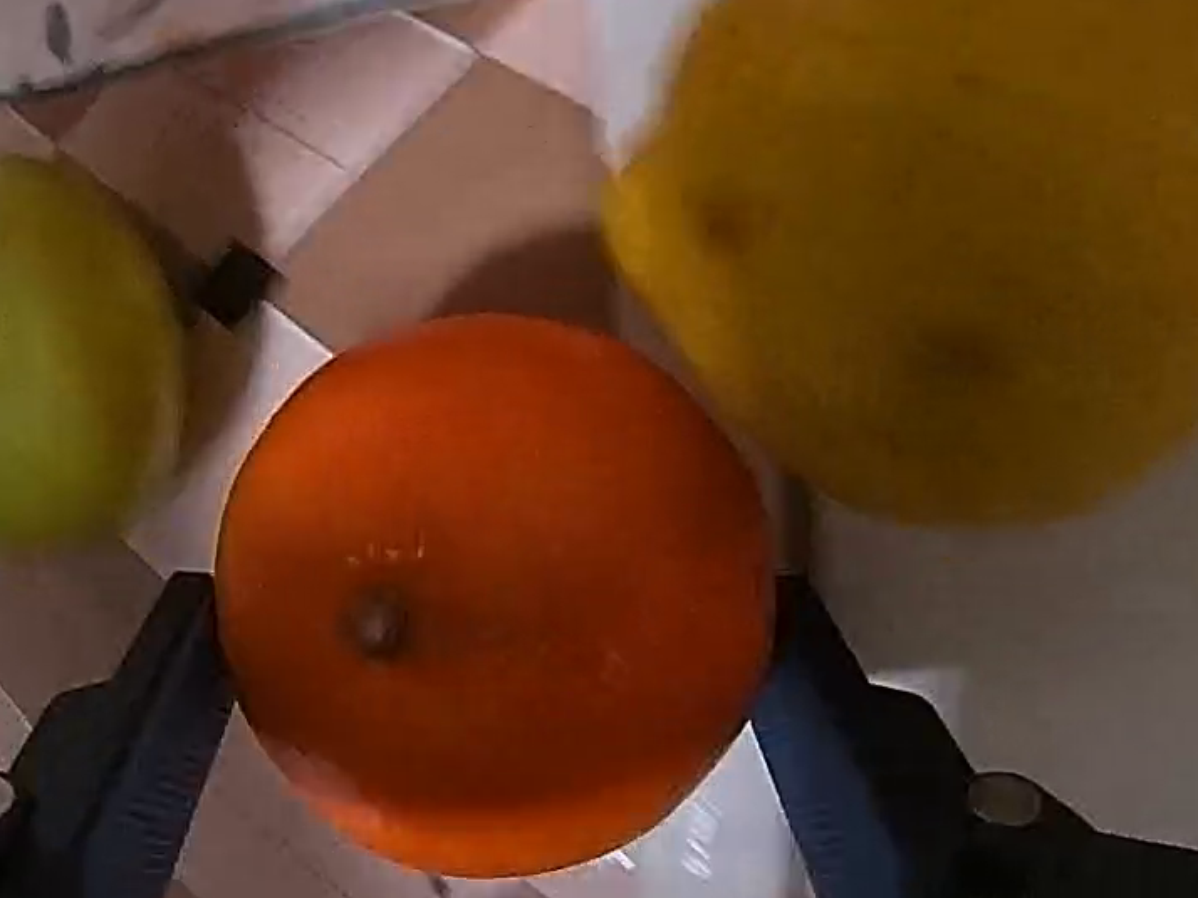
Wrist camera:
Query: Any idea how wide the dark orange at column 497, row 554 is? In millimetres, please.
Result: Approx. 56 millimetres.
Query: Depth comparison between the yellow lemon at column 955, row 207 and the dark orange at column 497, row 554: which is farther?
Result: The dark orange.
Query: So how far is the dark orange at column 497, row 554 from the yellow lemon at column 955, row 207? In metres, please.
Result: Approx. 0.050 metres.
